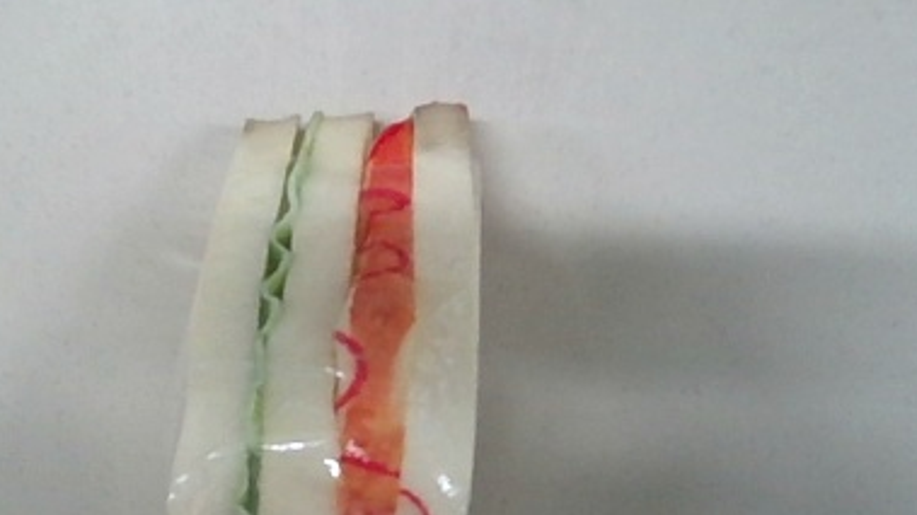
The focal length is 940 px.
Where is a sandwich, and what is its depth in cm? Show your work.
Position in the image: (327, 443)
Edge pixels: (174, 468), (467, 502)
Size in pixels = sqrt((467 - 174)**2 + (502 - 468)**2) = 295 px
Real size ~ 4.2 cm
Distance from the camera = focal length * real size / size in pixels = 940 * 4.2 / 295 = 13.4 cm
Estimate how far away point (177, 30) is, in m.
0.199
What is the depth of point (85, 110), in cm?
20.6
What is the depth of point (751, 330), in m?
0.213
